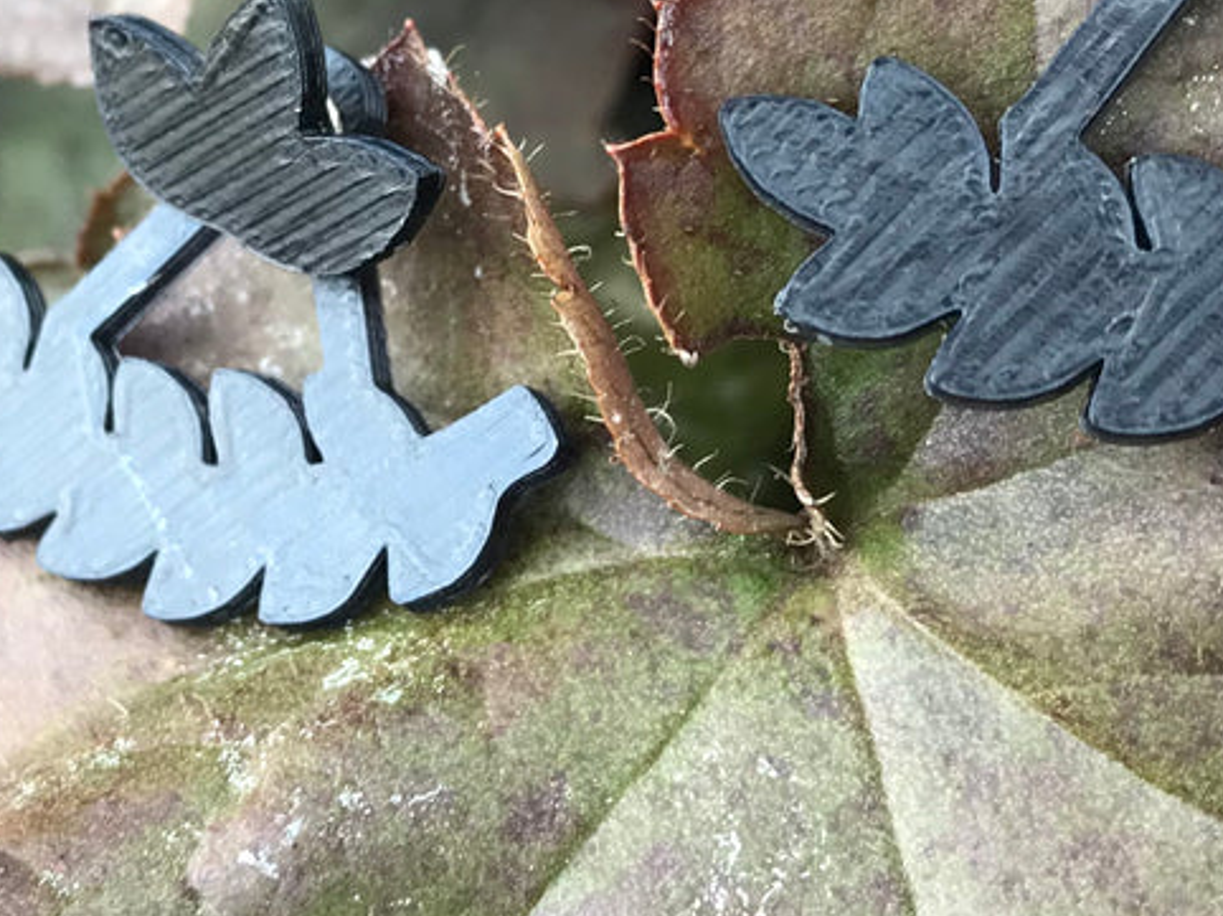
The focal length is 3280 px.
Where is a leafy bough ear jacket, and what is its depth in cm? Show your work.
Pixel: (252, 437)
Opposite edges: (150, 26), (267, 620)
Span in the image = sqrt((267 - 150)^2 + (620 - 26)^2) = 605 px
Physical span: about 2.0 cm
Depth = focal length * physical span / span in the image = 3280 * 2.0 / 605 = 10.8 cm
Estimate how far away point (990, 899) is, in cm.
10.0
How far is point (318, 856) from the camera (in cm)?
10.2
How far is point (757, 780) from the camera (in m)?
0.101
